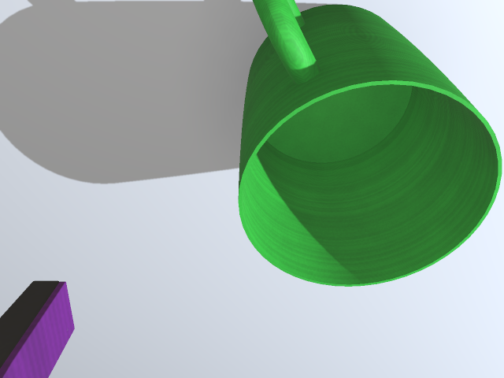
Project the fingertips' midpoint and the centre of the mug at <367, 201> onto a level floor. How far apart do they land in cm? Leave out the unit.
4.2

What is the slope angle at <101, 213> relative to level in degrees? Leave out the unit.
0

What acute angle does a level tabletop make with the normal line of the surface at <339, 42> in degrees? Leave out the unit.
2

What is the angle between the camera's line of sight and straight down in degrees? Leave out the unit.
37

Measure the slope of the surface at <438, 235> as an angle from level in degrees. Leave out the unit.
90

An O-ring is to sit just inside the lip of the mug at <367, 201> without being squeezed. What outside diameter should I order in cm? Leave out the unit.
8.9

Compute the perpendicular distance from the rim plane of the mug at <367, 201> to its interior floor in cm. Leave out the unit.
8.5

